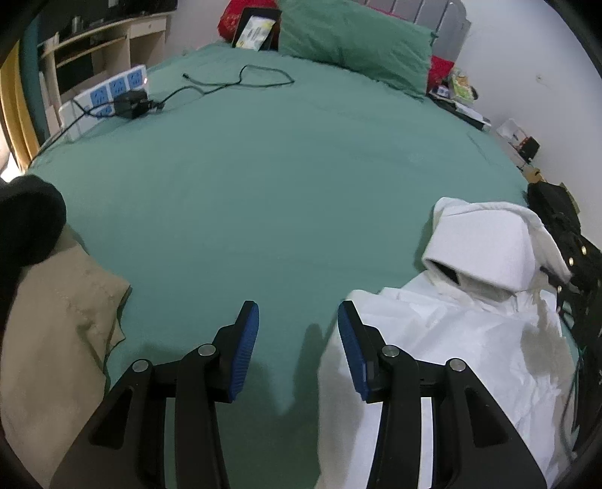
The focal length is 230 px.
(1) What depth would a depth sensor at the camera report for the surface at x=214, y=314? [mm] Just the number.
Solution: 138
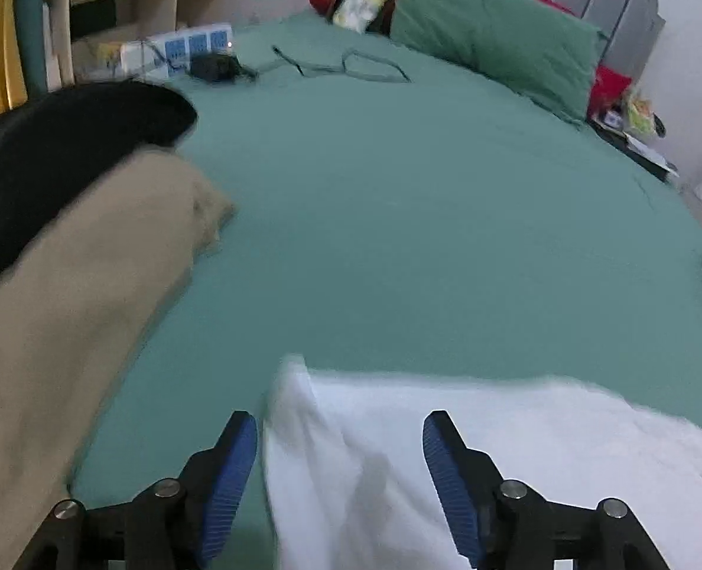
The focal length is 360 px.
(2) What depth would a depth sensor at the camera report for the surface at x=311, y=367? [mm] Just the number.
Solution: 176
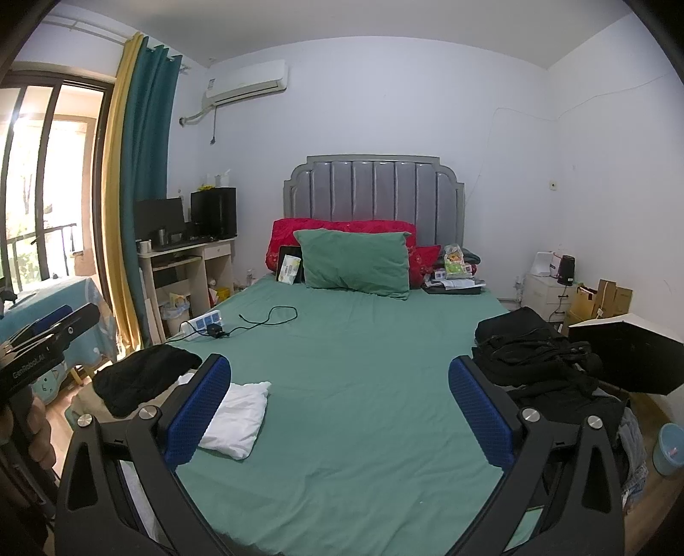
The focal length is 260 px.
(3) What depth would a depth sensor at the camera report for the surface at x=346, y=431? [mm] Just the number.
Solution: 512
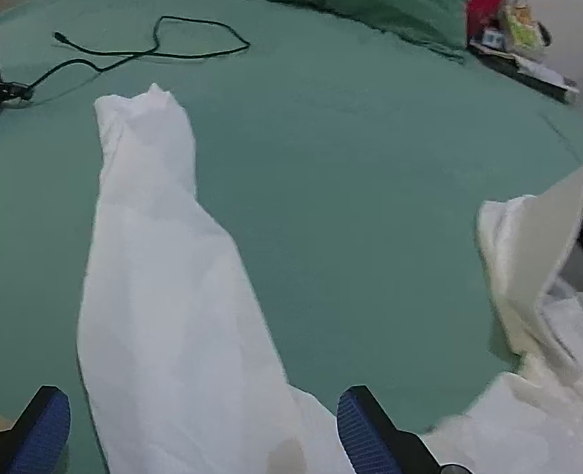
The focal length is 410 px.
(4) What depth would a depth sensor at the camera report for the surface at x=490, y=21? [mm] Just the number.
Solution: 1015
